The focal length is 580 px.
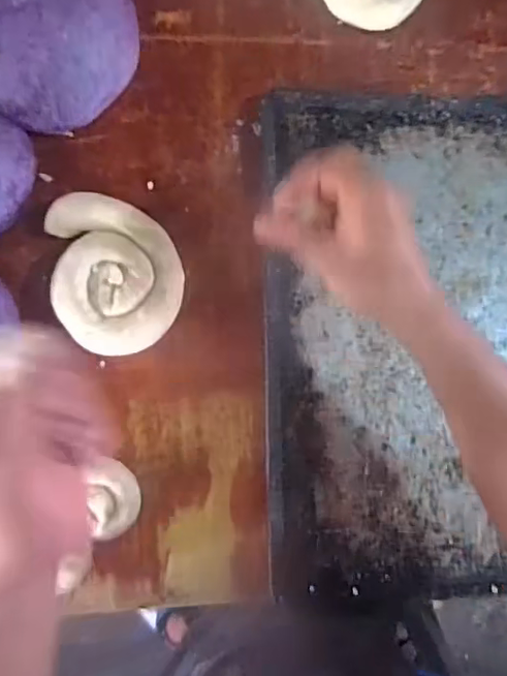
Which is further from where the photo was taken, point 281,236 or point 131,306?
point 131,306

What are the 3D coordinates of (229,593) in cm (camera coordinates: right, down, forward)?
(-2.0, 22.1, 49.3)

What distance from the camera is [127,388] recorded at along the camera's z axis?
0.510 m

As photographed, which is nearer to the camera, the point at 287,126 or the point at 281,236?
the point at 281,236

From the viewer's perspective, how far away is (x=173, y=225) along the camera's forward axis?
1.705 ft

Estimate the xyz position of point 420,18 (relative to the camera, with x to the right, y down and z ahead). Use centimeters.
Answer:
(15.4, -29.2, 53.4)

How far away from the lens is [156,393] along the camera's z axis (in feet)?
1.679

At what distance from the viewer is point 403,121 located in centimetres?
52.6

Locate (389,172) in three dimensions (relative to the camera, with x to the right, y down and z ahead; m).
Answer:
(0.124, -0.149, 0.523)

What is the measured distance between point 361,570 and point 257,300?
0.252m

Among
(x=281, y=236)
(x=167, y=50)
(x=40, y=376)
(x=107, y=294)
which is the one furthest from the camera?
(x=167, y=50)

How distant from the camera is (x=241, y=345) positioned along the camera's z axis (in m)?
0.510

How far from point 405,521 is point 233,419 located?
0.582ft

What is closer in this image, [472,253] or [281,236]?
[281,236]

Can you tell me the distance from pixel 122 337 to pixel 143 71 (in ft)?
0.790

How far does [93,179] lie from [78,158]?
0.022 meters

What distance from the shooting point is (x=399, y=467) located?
0.505m

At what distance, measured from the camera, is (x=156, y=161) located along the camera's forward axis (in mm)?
524

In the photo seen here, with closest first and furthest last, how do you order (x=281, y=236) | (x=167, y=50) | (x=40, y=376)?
(x=40, y=376) → (x=281, y=236) → (x=167, y=50)

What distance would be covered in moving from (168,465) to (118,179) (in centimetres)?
25.4

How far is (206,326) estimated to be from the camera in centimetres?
51.4

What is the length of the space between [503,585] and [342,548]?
0.484ft

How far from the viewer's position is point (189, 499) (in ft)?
1.657
